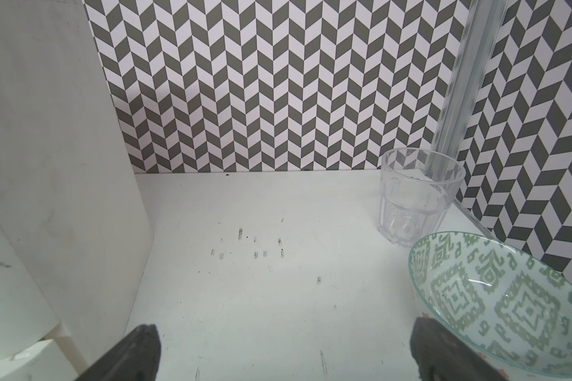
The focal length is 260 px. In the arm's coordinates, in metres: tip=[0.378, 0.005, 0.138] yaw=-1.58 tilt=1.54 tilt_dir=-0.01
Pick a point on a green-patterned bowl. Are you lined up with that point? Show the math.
Green-patterned bowl: at (507, 302)
Spot straight below the gripper: below the picture
Offset right in the picture ~ 0.201 m
Offset up in the picture ~ 0.092 m
Picture right, in the arm's axes = (cos(yaw), sin(yaw)) = (cos(-1.58), sin(-1.58)) = (-0.009, -1.000)
Picture up, in the arm's axes = (-sin(yaw), cos(yaw)) = (1.000, -0.009)
Move = offset right * picture right + offset up * picture up = 0.201 * (-0.009, -1.000) + 0.092 * (1.000, -0.009) = (0.090, -0.202) m
Target = tip + move = (0.378, 0.005) + (0.090, -0.202) = (0.468, -0.197) m
Distance to move = sqrt(0.090**2 + (-0.202)**2) = 0.221 m
Lined up (within 0.02 m)? 0.221 >= 0.02, so no
